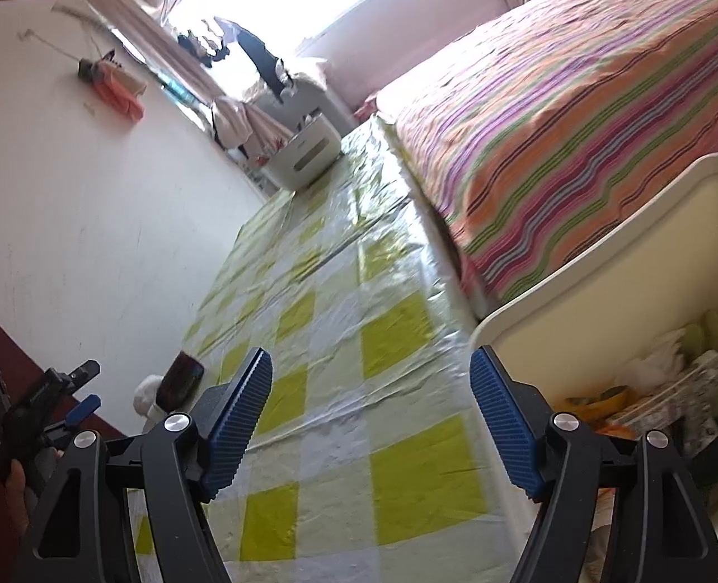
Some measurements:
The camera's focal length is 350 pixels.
**Question:** Do you have the bin in sight? Answer yes or no.
**Answer:** yes

